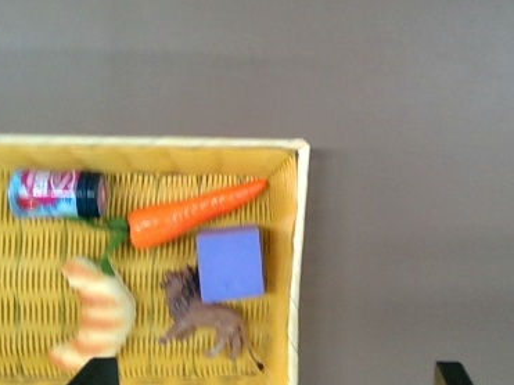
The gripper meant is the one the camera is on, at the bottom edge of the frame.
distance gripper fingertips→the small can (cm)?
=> That's about 41.3 centimetres.
